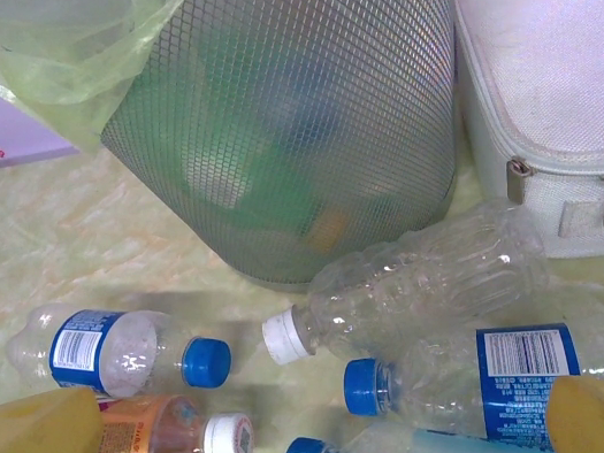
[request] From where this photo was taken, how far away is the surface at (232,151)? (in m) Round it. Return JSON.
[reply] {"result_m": 0.21}
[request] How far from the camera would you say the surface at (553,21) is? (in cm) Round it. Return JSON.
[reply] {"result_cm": 27}
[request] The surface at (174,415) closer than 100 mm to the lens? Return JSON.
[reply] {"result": false}
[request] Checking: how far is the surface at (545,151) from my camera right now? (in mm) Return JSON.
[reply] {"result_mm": 217}
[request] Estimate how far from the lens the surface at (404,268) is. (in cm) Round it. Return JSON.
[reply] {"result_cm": 24}
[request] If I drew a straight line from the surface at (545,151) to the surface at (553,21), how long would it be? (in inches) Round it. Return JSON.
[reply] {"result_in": 4}
